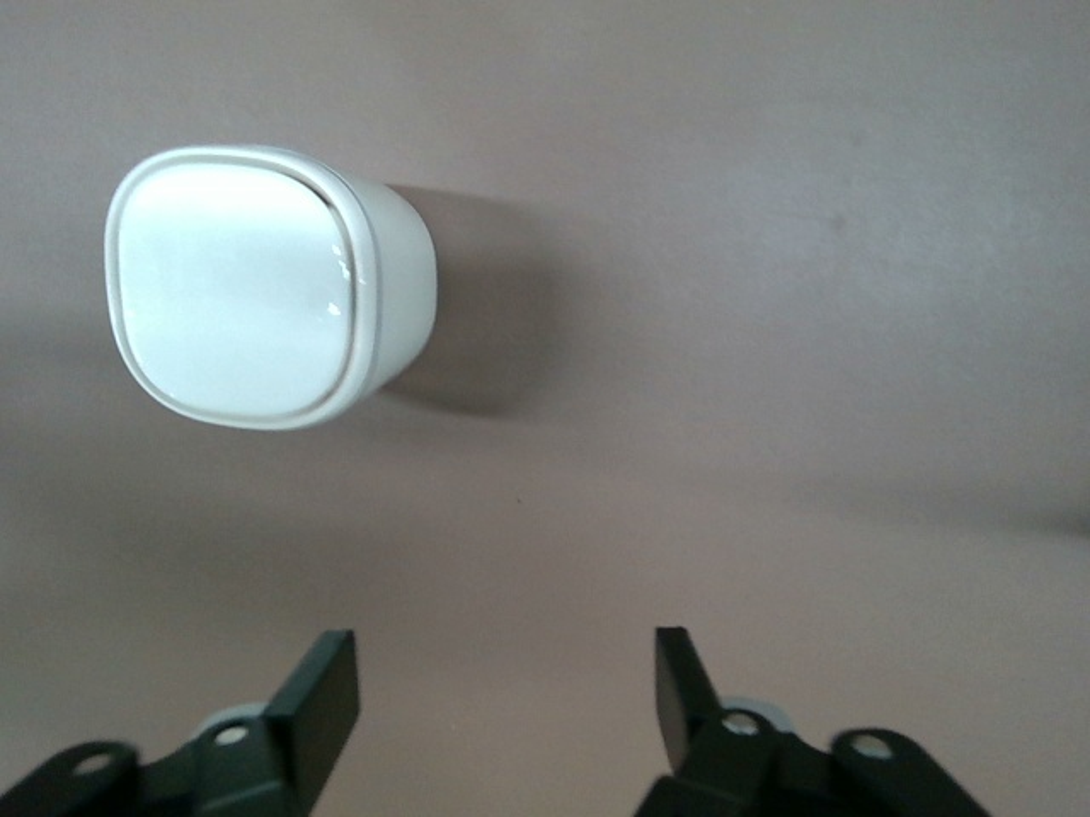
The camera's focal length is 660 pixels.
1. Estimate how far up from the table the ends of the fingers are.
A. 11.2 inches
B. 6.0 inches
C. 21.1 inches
A
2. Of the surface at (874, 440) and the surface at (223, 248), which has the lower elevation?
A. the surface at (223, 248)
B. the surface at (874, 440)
B
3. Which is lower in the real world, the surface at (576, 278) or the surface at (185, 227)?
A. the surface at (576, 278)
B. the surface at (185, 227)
A
